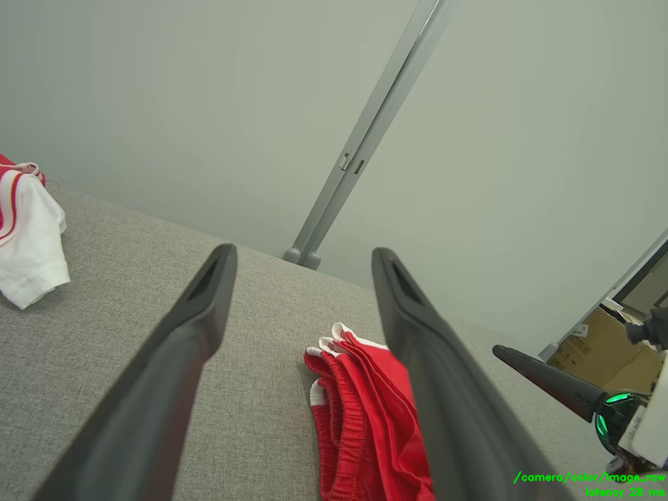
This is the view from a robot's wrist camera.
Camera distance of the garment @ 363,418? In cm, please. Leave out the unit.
22.8

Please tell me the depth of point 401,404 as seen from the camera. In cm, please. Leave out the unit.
23.7

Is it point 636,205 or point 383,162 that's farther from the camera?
point 636,205

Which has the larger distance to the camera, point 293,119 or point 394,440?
point 293,119

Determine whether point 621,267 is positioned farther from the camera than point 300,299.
Yes

